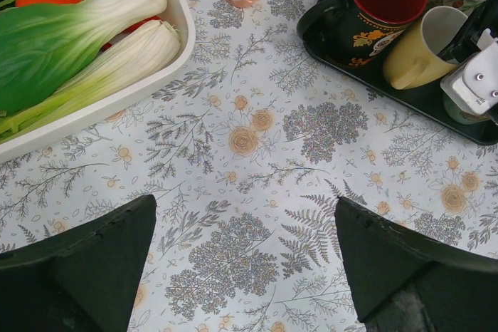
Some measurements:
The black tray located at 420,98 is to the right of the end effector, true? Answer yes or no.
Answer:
yes
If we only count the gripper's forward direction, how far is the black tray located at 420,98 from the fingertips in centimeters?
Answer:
It's 30.1cm.
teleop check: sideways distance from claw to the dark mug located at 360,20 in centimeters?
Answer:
Something like 13.7cm to the right.
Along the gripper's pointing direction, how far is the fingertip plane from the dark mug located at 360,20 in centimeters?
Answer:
Approx. 28.6cm.
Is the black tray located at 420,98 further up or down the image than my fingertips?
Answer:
The black tray located at 420,98 is further up in the image.
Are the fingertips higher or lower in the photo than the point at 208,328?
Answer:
In the photo, the fingertips appear higher than the point at 208,328.
